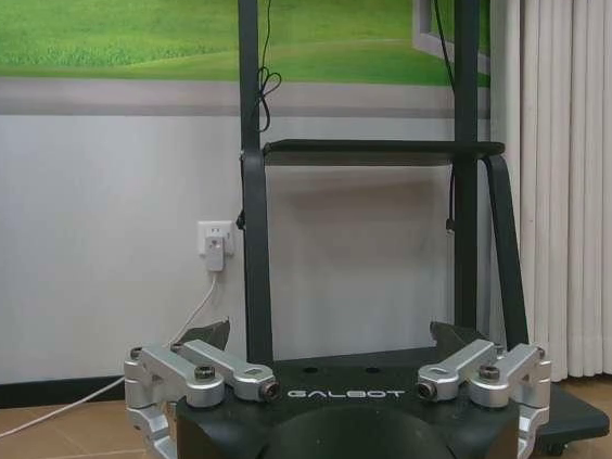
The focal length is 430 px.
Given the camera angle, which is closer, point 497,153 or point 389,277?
point 497,153

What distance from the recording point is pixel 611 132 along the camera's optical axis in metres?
1.010

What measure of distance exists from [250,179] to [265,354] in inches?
12.44

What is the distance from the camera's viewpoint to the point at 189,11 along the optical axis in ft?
3.263

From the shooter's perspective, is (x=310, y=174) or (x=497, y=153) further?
(x=310, y=174)

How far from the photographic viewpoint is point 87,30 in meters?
0.965

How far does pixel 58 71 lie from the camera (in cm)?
96.1

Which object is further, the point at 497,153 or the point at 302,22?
the point at 302,22

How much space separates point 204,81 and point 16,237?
560 mm

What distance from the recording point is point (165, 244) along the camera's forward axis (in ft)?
3.339

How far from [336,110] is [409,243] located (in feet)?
1.280

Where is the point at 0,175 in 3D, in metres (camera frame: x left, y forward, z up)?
(0.688, 0.956, 0.122)

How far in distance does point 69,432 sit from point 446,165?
3.357ft

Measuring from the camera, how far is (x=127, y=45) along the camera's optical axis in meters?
0.979

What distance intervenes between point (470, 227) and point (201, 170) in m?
0.659

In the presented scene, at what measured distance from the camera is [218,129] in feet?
3.350

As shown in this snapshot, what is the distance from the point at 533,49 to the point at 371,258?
0.627m

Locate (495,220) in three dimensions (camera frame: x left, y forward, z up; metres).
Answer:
(-0.393, 0.873, 0.018)

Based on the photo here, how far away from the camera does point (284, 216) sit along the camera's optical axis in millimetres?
1058

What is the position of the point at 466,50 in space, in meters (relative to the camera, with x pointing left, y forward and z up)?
(-0.376, 0.990, 0.421)

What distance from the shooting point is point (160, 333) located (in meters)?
1.025
